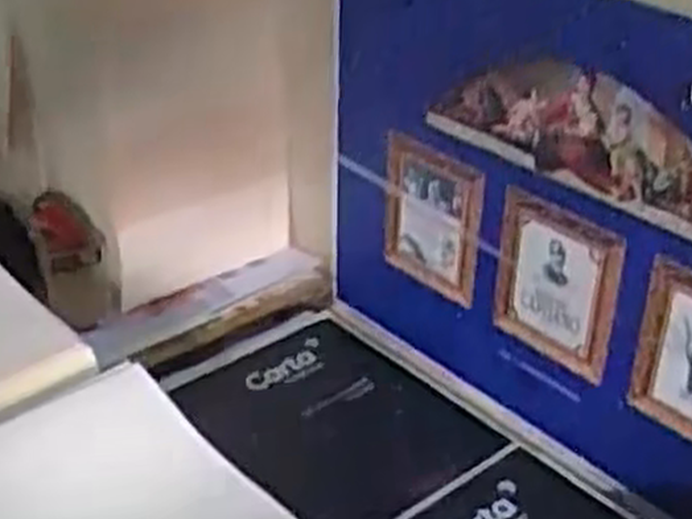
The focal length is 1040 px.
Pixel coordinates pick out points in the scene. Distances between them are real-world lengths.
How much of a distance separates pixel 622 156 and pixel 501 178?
0.149 meters

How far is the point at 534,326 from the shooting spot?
1015 millimetres

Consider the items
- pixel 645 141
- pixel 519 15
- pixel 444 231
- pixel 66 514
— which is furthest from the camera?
pixel 444 231

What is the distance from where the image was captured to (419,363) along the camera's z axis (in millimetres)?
1146

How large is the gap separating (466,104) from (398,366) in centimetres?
29.6

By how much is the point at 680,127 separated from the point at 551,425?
0.334m

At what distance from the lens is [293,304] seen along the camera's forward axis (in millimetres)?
1240

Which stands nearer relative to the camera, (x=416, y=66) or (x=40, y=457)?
(x=40, y=457)

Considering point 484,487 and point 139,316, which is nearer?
point 484,487

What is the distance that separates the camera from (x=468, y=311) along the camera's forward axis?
110.4cm

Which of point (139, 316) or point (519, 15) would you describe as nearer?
point (519, 15)

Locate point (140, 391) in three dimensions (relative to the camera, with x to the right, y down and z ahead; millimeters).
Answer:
(-126, 81, 631)

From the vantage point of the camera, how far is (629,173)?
89.3 cm

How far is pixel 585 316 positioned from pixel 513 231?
0.370 ft

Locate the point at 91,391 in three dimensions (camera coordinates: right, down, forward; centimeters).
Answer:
(-15.6, 8.1, 62.9)

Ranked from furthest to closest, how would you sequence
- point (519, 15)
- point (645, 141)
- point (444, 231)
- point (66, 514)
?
point (444, 231) → point (519, 15) → point (645, 141) → point (66, 514)

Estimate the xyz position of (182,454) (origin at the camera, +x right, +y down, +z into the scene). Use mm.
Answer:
(-95, 113, 599)

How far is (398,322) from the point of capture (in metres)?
1.184

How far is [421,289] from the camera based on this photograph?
1.158 m

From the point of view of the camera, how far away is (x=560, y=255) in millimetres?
966

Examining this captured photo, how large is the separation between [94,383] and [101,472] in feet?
0.221

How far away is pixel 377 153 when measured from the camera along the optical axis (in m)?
1.177

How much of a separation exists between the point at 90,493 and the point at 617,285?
0.534 metres
